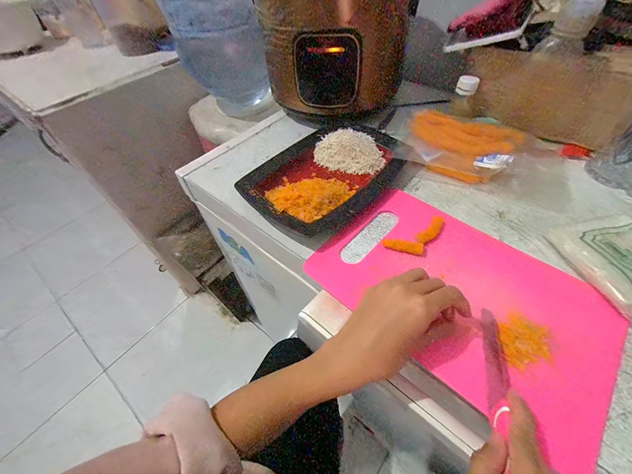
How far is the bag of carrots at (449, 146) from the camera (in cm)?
44.5
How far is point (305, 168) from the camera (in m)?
0.403
